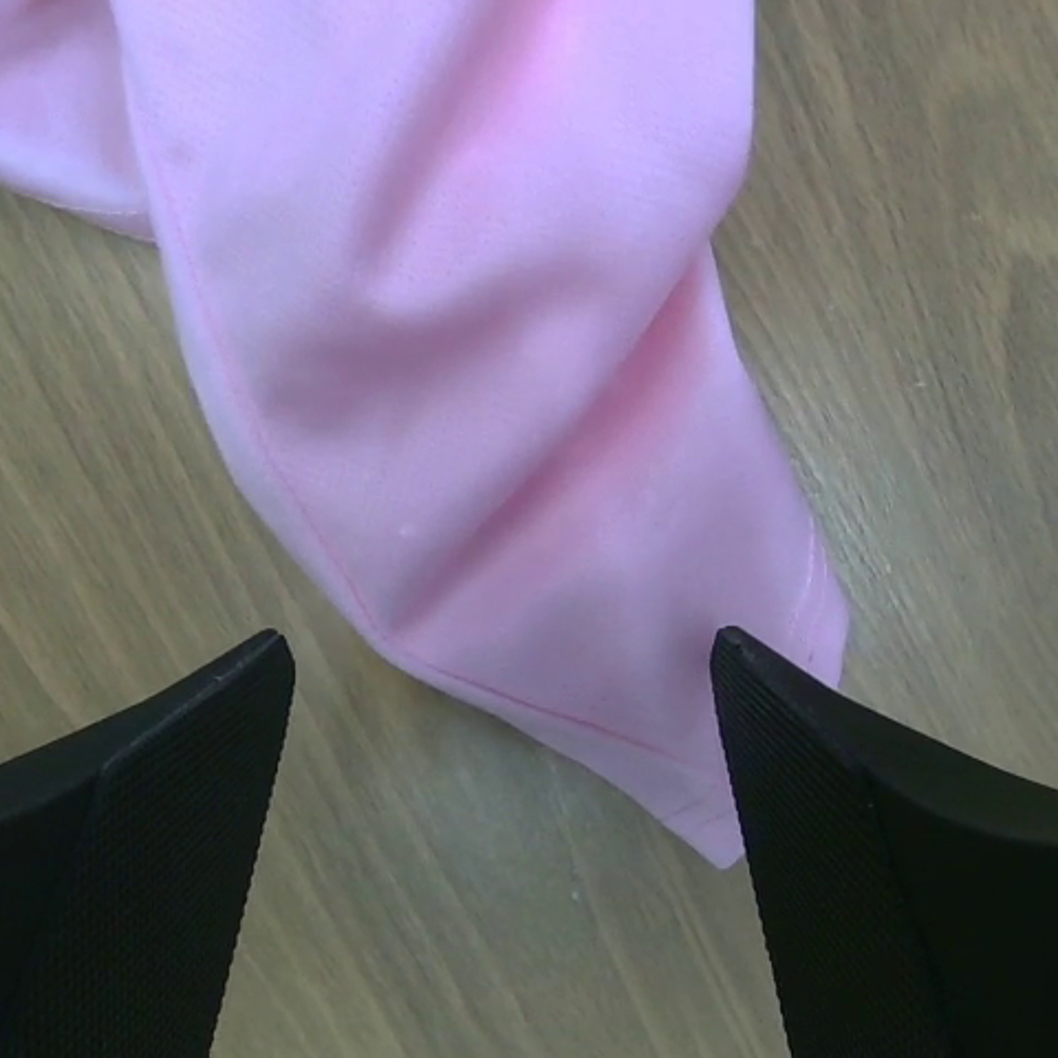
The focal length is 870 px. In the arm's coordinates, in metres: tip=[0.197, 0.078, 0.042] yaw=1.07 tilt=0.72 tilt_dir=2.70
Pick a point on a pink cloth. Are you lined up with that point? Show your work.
Pink cloth: pixel (428, 219)
Going straight down, the gripper lands at: (495, 648)
Offset right in the picture: about -0.006 m
Offset up in the picture: about 0.067 m
Picture right, in the arm's axes = (cos(yaw), sin(yaw)) = (cos(1.07), sin(1.07)) = (0.480, 0.877)
Picture up, in the arm's axes = (-sin(yaw), cos(yaw)) = (-0.877, 0.480)
Move = offset right * picture right + offset up * picture up = -0.006 * (0.480, 0.877) + 0.067 * (-0.877, 0.480) = (-0.062, 0.027) m
New position = tip + move = (0.197, 0.078) + (-0.062, 0.027) = (0.135, 0.105) m
Length of the move = sqrt((-0.062)^2 + 0.027^2) = 0.068 m
Lined up (within 0.02 m)? 0.068 >= 0.02, so no
